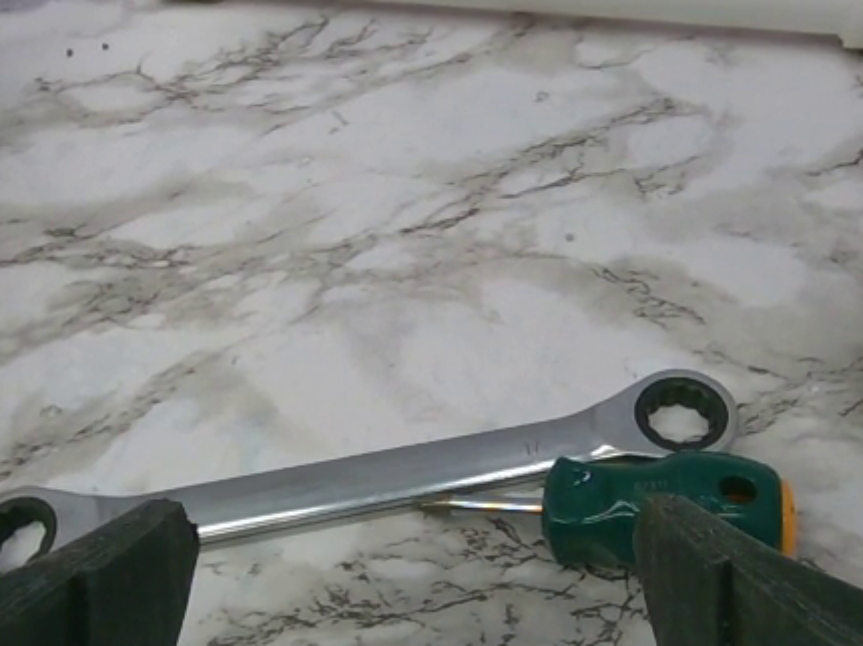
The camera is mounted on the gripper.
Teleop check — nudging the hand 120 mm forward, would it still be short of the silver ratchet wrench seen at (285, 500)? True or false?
false
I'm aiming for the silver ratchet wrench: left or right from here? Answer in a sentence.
Pretty sure it's left.
